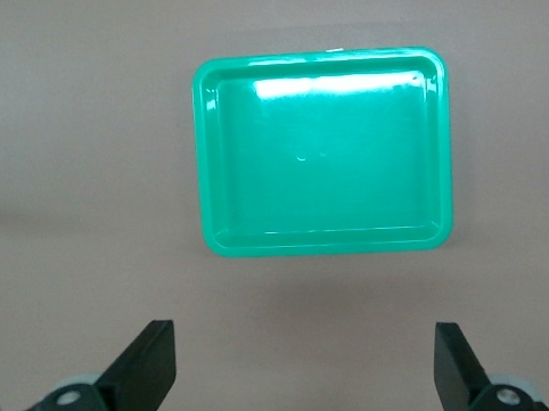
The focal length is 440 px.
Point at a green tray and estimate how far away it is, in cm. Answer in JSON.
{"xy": [324, 154], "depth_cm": 60.4}
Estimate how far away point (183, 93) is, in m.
0.606
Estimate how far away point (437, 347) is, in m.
0.145
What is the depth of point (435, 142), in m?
0.584
